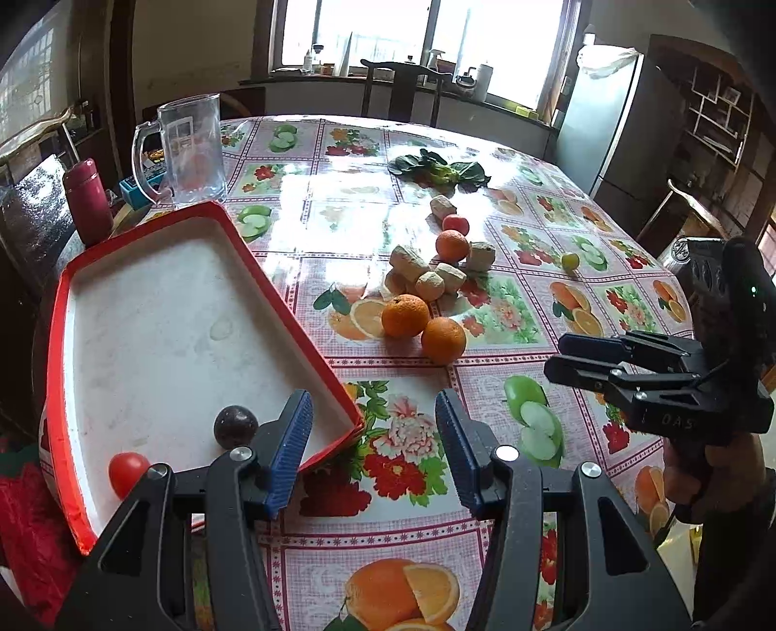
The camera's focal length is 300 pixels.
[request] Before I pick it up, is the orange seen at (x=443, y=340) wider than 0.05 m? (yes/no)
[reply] no
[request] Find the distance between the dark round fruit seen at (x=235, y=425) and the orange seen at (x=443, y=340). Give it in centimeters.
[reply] 14.7 cm
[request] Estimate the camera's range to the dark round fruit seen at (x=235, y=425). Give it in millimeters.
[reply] 147 mm
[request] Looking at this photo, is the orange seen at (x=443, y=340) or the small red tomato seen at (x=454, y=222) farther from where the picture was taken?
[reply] the small red tomato
